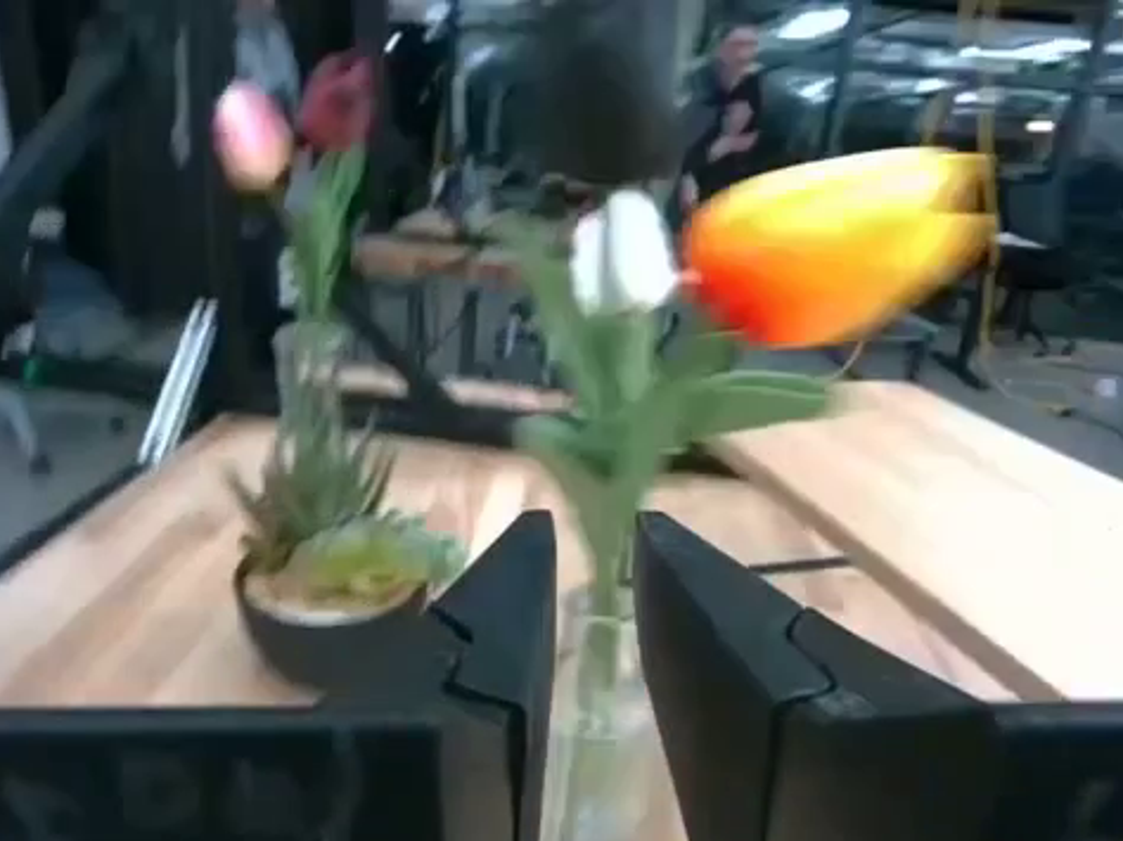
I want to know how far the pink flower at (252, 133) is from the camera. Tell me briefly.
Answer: Seen from the camera, the pink flower at (252, 133) lies at a depth of 39.6 centimeters.
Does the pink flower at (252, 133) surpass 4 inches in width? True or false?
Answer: false
